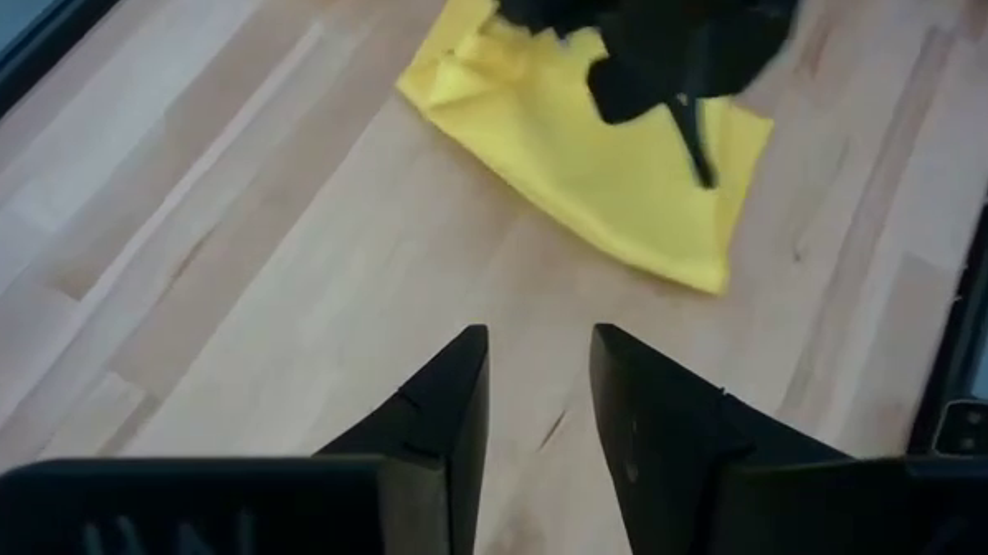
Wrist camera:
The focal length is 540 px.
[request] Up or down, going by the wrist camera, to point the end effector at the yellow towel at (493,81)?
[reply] up
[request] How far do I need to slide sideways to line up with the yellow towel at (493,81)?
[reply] left 0.5 centimetres
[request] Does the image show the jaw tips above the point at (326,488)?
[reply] yes
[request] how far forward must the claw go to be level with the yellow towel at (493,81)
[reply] approx. 35.9 centimetres
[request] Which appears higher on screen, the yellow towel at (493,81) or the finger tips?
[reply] the yellow towel at (493,81)
